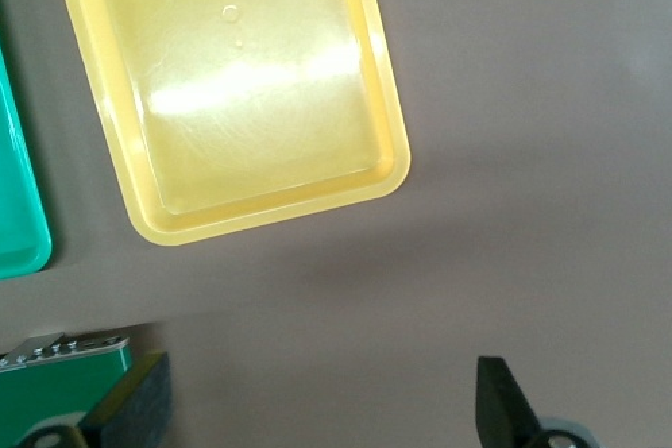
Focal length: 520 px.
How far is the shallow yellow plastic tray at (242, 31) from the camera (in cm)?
46.1
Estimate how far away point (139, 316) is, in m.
0.515
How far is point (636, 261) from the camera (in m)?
0.549
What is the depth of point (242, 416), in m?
0.536
